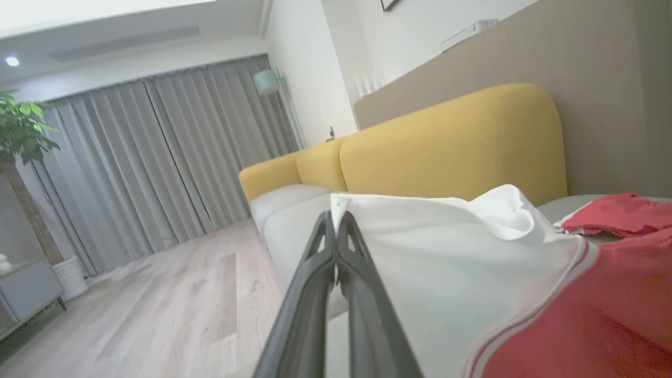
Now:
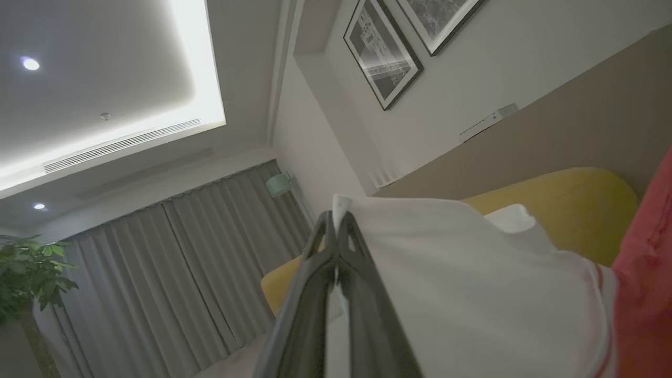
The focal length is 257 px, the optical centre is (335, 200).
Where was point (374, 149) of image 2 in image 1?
[367, 56]
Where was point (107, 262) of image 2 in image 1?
[87, 132]
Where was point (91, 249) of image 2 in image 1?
[70, 116]
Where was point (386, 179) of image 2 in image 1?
[371, 87]
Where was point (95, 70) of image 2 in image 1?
out of view
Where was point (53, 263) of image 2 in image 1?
[32, 122]
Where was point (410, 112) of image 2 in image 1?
[408, 18]
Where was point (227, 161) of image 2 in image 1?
[215, 46]
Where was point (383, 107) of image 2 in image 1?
[384, 7]
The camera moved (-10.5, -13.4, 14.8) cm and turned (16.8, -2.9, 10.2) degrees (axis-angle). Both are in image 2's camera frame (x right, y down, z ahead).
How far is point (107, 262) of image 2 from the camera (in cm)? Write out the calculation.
Match in image 1: (87, 132)
Lens distortion: too large to triangulate
Depth by eye ≈ 283.3 cm
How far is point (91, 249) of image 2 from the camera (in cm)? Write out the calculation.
Match in image 1: (70, 116)
Lens distortion: too large to triangulate
Depth by eye ≈ 281.3 cm
